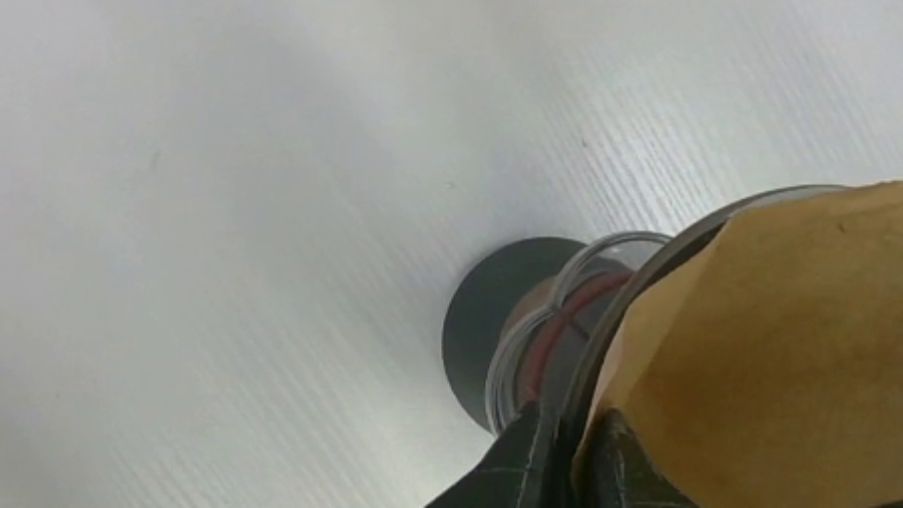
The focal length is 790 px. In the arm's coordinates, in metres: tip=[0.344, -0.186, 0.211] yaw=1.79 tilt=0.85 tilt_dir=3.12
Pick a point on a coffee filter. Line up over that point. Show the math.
Coffee filter: pixel (877, 348)
Spot straight below the gripper: (460, 352)
Error right in the picture: about 0.068 m
Error up in the picture: about 0.014 m
Picture right, in the arm's axes = (cos(yaw), sin(yaw)) = (cos(1.79), sin(1.79)) = (-0.217, 0.976)
Picture up, in the arm's axes = (-sin(yaw), cos(yaw)) = (-0.976, -0.217)
Move = error right * picture right + error up * picture up = 0.068 * (-0.217, 0.976) + 0.014 * (-0.976, -0.217) = (-0.028, 0.063) m
New position = tip + move = (0.344, -0.186) + (-0.028, 0.063) = (0.316, -0.123) m
Length of the move = sqrt((-0.028)^2 + 0.063^2) = 0.069 m
Lined up before the move (within 0.02 m)? 0.069 >= 0.02, so no
